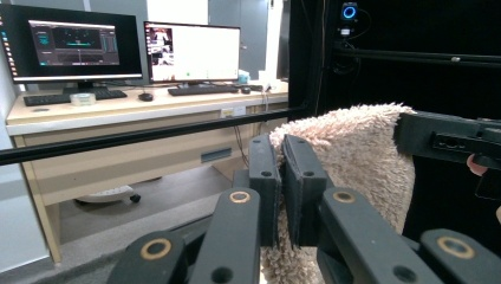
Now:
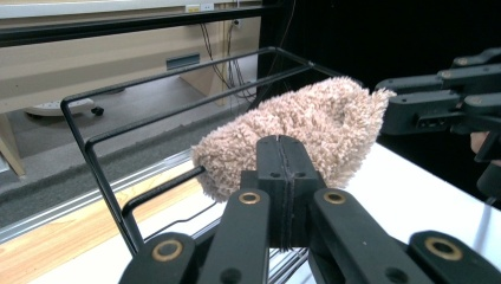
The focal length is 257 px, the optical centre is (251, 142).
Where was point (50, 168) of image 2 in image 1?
[84, 256]
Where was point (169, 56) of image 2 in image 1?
[204, 150]
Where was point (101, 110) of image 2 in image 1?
[138, 198]
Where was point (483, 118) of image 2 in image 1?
moved
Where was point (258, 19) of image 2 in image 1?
[284, 118]
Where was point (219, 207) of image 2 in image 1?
out of view
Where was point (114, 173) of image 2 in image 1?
hidden
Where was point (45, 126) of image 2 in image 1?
[88, 211]
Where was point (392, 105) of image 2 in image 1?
moved
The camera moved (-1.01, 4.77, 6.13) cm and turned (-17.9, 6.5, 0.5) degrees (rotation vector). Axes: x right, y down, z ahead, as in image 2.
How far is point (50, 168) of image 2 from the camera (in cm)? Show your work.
Same point in image 1: (84, 256)
Lens distortion: small
Without the rotation = (84, 256) rotated by (17.9, -6.5, -0.5) degrees = (57, 176)
Disparity in y = 176 - 168 = 8 px, too small to triangulate
Depth by eye ~ 125.1 cm
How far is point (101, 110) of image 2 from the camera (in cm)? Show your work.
Same point in image 1: (138, 198)
Lens distortion: small
Without the rotation = (138, 198) rotated by (17.9, -6.5, -0.5) degrees = (104, 119)
Disparity in y = 119 - 110 = 9 px, too small to triangulate
Depth by eye ~ 160.5 cm
